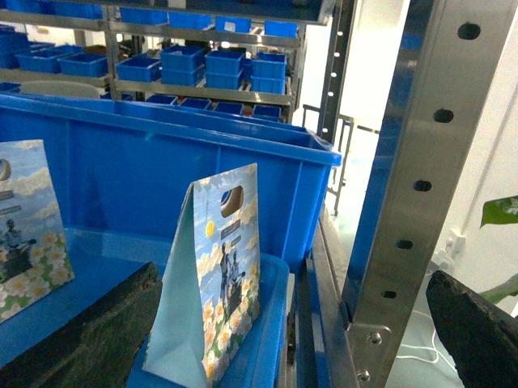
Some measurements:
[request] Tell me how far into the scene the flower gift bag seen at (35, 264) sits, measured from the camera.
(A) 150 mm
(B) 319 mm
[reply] B
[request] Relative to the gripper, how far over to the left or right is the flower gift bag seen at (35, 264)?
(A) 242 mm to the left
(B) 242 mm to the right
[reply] A
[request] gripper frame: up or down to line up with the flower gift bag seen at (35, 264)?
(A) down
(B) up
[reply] A
